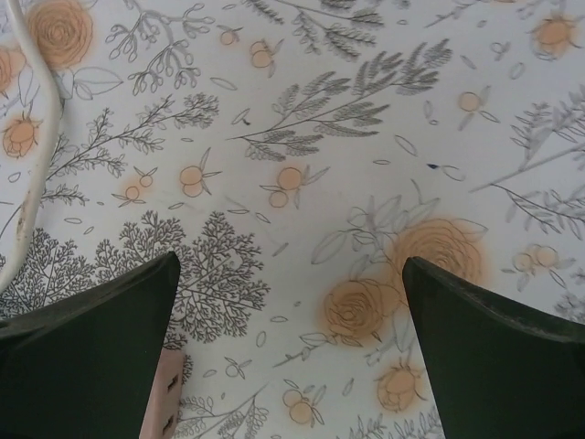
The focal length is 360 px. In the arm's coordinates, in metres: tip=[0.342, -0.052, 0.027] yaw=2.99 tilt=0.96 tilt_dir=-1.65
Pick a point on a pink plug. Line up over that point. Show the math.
Pink plug: pixel (159, 424)
Where the gripper would land: (294, 262)
Offset right in the image ≈ -0.053 m
Offset up in the image ≈ -0.066 m
Image right, in the arm's axes = (cos(yaw), sin(yaw)) = (cos(2.99), sin(2.99)) = (-0.989, 0.151)
Image up, in the arm's axes = (-sin(yaw), cos(yaw)) = (-0.151, -0.989)
Move = offset right × image right + offset up × image up = -0.053 × (-0.989, 0.151) + (-0.066) × (-0.151, -0.989) = (0.062, 0.057) m
New position = tip + move = (0.342, -0.052) + (0.062, 0.057) = (0.404, 0.005) m
Length of the move = √(0.062² + 0.057²) = 0.084 m
Lined up before the move (within 0.02 m)? 0.084 ≥ 0.02, so no
